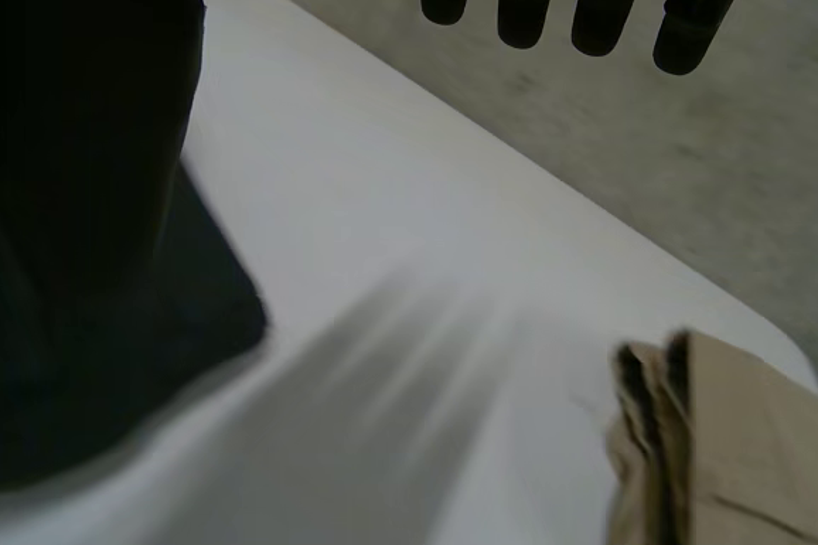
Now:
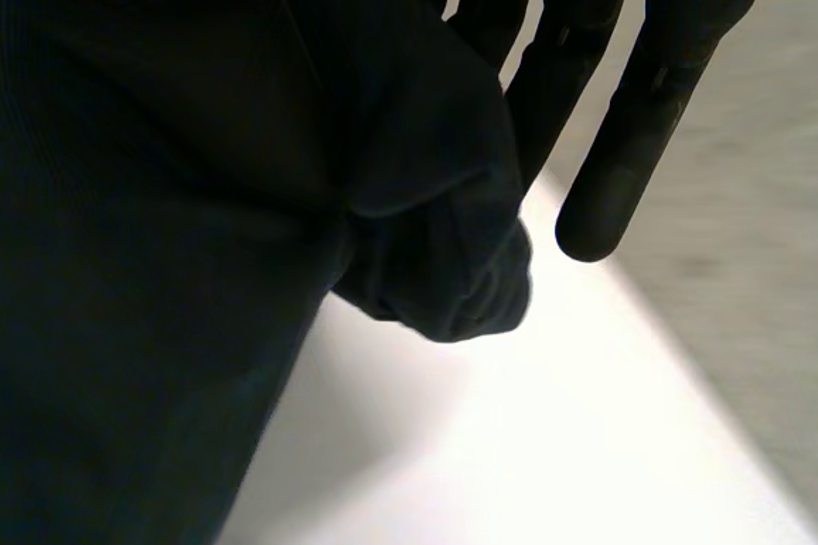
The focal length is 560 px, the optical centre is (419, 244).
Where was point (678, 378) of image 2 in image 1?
[538, 176]
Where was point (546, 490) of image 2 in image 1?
[442, 255]
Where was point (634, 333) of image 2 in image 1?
[492, 152]
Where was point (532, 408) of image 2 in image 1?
[415, 209]
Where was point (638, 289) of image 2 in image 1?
[487, 121]
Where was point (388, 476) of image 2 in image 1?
[309, 264]
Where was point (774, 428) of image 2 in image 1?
[621, 187]
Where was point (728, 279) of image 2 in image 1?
[549, 84]
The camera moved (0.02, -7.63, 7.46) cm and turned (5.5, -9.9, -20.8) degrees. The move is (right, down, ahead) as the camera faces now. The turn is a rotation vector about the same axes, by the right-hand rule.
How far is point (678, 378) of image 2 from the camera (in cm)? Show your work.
Match in image 1: (538, 176)
Lens distortion: small
With the camera's turn undone = (538, 176) rotated by (-5.5, 9.9, 20.8) degrees = (649, 294)
Disparity in y = 294 - 378 = -84 px
Pixels from centre = 294 - 244 = 50 px
Depth = (focal length * move down - pixels from centre * move ahead) / disparity = (560 * (-7.63) - 50 * 7.46) / (-84) = (-4272.8 - 373) / (-84) = -4645.8 / (-84) = 55.3 cm
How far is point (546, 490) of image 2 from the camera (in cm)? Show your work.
Match in image 1: (442, 255)
Lens distortion: small
With the camera's turn undone = (442, 255) rotated by (-5.5, 9.9, 20.8) degrees = (524, 334)
Disparity in y = 334 - 490 = -156 px
Pixels from centre = 334 - 244 = 90 px
Depth = (focal length * move down - pixels from centre * move ahead) / disparity = (560 * (-7.63) - 90 * 7.46) / (-156) = (-4272.8 - 671.4) / (-156) = -4944.2 / (-156) = 31.7 cm
